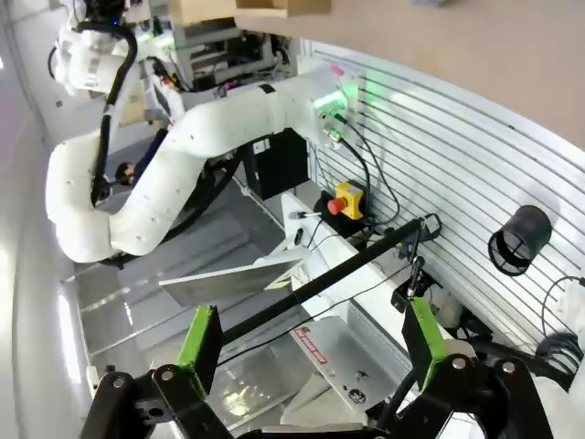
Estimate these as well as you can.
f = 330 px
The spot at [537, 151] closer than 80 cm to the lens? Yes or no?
Yes.
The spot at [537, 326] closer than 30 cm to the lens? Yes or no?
No.
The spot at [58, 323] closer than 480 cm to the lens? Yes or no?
Yes.
